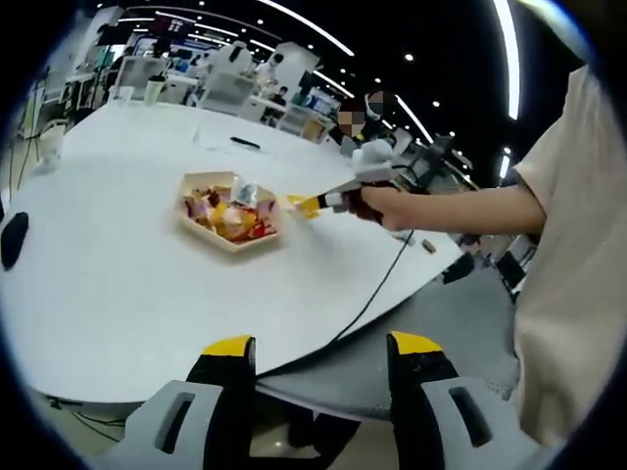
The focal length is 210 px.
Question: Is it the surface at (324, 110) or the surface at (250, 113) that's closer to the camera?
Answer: the surface at (250, 113)

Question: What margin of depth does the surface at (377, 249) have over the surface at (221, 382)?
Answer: 0.501 m

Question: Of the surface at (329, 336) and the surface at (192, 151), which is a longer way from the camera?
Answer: the surface at (192, 151)

